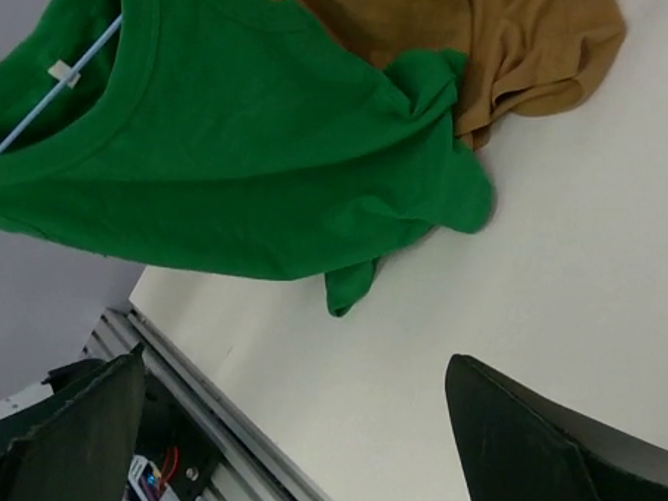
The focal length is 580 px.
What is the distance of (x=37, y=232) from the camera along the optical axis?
39.0cm

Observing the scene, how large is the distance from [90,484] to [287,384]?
485 mm

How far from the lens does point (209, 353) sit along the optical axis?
683 millimetres

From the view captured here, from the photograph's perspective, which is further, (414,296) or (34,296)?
(34,296)

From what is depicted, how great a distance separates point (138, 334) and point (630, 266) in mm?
642

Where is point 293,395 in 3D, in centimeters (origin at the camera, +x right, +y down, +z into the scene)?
(-4.1, 14.4, 56.8)

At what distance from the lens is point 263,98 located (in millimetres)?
421

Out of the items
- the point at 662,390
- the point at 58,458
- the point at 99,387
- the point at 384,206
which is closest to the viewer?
the point at 58,458

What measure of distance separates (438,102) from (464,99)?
0.133 ft

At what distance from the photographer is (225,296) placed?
0.706m

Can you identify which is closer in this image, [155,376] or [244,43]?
[244,43]

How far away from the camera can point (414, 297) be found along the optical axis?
523 millimetres

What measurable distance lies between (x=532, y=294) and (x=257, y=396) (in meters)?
0.301

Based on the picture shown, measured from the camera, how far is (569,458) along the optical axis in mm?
81

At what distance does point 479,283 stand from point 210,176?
0.234 metres

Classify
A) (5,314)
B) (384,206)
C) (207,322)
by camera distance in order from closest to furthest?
(384,206)
(207,322)
(5,314)

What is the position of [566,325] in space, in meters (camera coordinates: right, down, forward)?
(0.168, 0.055, 0.425)

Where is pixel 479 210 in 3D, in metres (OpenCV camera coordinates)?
(0.123, -0.033, 0.502)

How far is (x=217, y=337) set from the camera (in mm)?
685

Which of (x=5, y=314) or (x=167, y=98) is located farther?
(x=5, y=314)

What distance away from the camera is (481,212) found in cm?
50.2

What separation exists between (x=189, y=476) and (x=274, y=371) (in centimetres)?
15.0

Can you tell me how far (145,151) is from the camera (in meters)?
0.390
